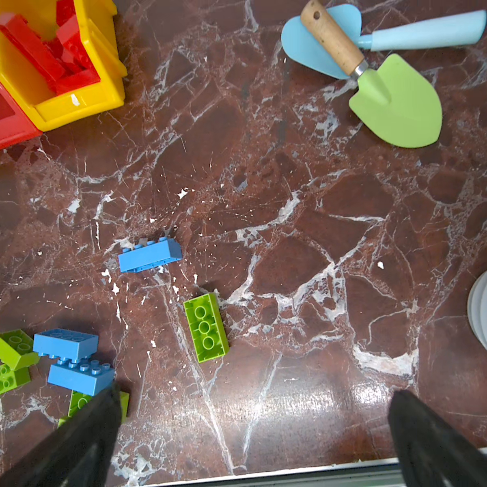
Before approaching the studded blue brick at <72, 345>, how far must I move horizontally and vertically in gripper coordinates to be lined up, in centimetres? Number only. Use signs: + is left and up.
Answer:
(+20.4, -15.5)
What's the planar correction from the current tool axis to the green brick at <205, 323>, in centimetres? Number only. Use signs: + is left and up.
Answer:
(+4.8, -12.5)
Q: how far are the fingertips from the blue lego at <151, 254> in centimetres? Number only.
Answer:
24.6
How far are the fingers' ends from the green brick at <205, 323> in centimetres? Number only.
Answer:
22.2
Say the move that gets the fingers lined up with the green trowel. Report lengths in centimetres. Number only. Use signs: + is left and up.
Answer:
(-16.1, +8.1)
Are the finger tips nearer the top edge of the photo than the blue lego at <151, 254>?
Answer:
no
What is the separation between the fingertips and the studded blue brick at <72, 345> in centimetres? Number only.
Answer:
31.1
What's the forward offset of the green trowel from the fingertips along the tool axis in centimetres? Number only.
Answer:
26.8
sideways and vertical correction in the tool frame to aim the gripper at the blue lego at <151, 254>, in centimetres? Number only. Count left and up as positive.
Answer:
(+10.8, -6.1)
